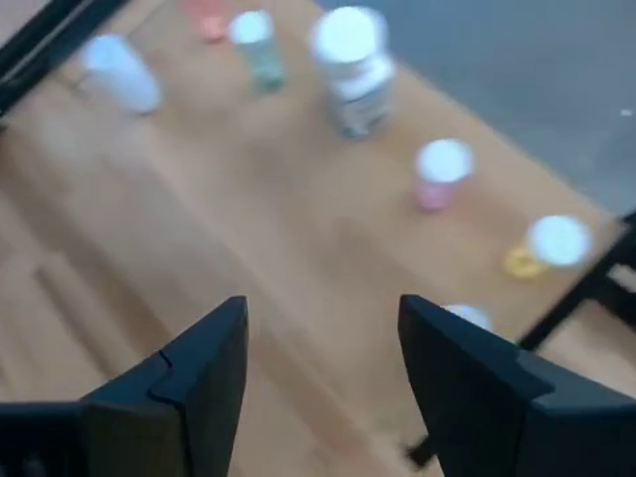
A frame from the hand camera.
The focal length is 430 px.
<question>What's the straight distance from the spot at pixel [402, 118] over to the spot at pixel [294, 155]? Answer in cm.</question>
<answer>8.6</answer>
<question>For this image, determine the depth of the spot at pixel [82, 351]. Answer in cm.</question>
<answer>46.4</answer>
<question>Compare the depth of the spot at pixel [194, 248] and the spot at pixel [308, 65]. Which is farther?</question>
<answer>spot at pixel [194, 248]</answer>
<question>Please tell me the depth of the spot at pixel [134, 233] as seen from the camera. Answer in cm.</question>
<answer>49.3</answer>
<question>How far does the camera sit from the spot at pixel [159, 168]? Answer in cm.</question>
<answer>34.2</answer>
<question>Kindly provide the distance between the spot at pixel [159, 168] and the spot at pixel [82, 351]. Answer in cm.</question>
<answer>25.9</answer>
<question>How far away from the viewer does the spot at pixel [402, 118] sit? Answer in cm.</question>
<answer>32.9</answer>
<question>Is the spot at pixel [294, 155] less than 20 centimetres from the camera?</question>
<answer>No</answer>
